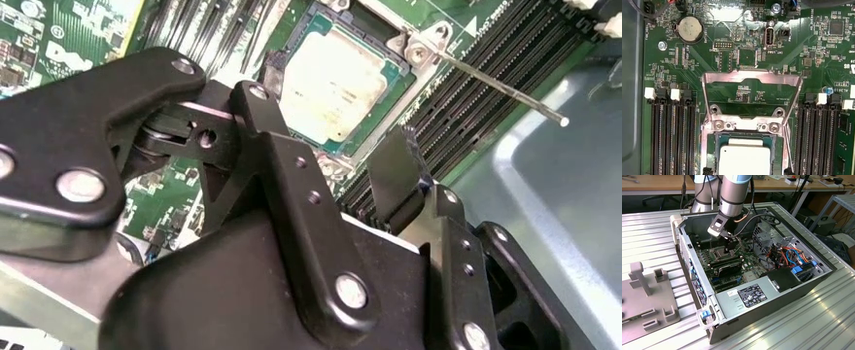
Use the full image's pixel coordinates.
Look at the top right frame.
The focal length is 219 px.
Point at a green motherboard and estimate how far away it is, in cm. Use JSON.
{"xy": [826, 49], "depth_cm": 18.5}
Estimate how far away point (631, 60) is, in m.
0.170
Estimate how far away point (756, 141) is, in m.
0.183
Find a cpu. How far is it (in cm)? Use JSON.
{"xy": [745, 171], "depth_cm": 18.3}
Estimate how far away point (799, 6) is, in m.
0.182
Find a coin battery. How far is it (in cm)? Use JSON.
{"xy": [689, 28], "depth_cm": 17.9}
